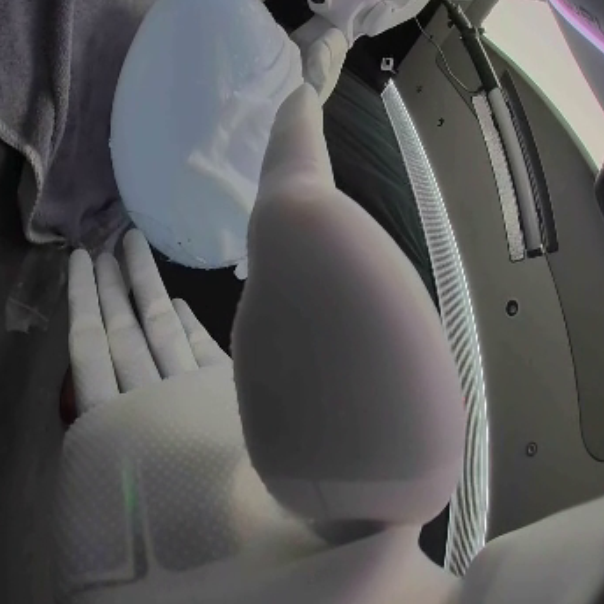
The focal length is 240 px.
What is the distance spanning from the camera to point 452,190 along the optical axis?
141.6 cm

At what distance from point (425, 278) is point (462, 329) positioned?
0.327 m

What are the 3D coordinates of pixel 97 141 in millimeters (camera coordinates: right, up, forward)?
(-140, 87, 106)

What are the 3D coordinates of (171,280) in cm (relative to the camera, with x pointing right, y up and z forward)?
(-34.9, 4.0, 57.0)

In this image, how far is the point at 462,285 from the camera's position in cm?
127.7

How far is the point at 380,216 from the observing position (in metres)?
1.305

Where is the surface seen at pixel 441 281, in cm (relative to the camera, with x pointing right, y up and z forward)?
(88.5, 7.4, 138.8)

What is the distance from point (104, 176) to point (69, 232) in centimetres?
4.7

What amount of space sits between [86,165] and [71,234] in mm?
41

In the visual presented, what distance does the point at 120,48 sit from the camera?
87mm

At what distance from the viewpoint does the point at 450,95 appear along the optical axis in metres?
1.413

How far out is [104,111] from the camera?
0.101 m

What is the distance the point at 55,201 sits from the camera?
0.084 m

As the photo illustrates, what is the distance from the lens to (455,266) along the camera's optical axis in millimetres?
1332

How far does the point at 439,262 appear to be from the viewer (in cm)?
142.4
